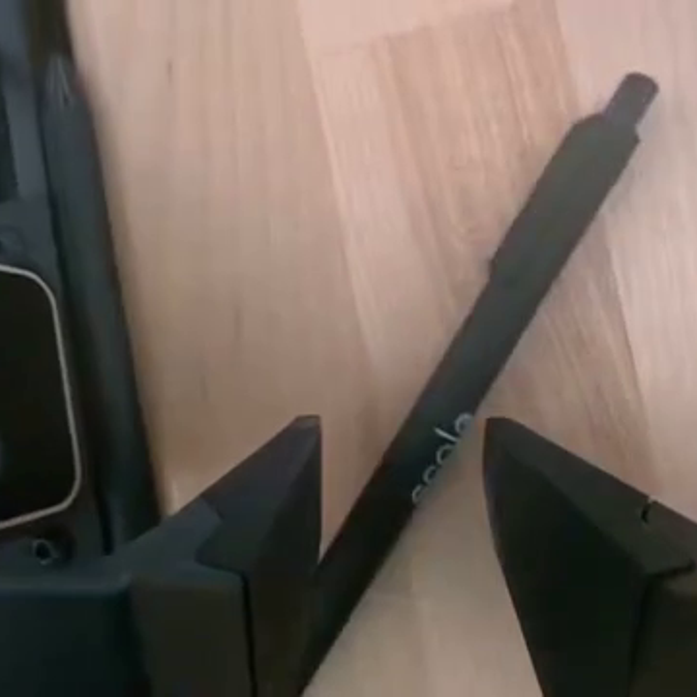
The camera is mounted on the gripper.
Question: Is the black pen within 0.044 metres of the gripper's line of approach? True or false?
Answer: True.

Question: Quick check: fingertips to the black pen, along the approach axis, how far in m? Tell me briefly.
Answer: 0.005 metres in the pointing direction.

